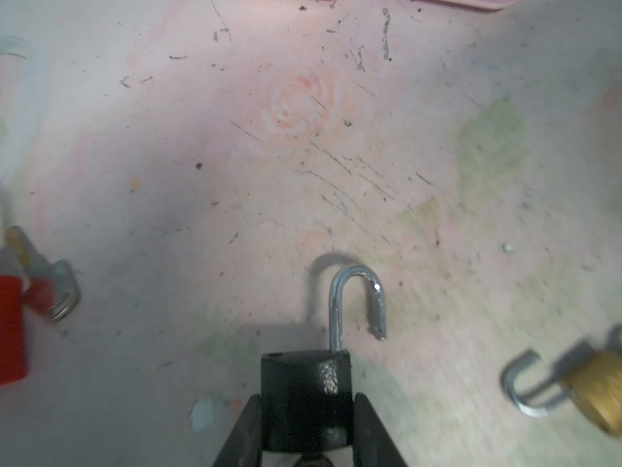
For the log: distance between the black padlock at (x=306, y=380) and the spot at (x=373, y=120)? Round it.
0.11 m.
Estimate the distance between the camera and the spot at (x=368, y=202). Round it.
0.12 m.
How far away from the viewer does the black padlock at (x=306, y=380) sit? Round it.
0.08 m.
